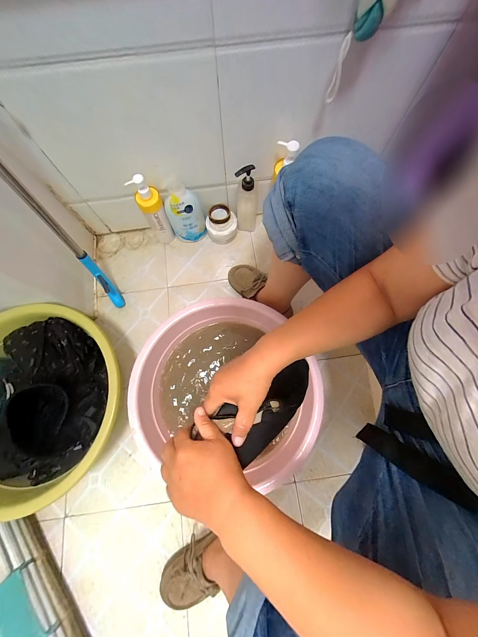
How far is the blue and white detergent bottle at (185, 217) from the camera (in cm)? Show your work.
Endpoints: (175, 187), (195, 242)
Physical size ≈ 18.1 cm
Size in the image = √((195 − 175)² + (242 − 187)²) = 59 px
Focal length ≈ 240 px
Distance from the camera = focal length × physical size ÷ size in the image = 240 × 18.1 ÷ 59 = 73.6 cm
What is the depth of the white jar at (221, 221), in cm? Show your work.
Endpoints: (221, 203), (221, 244)
Physical size ≈ 13.6 cm
Size in the image = 244 − 203 = 41 px
Distance from the camera = focal length × physical size ÷ size in the image = 240 × 13.6 ÷ 41 = 79.6 cm
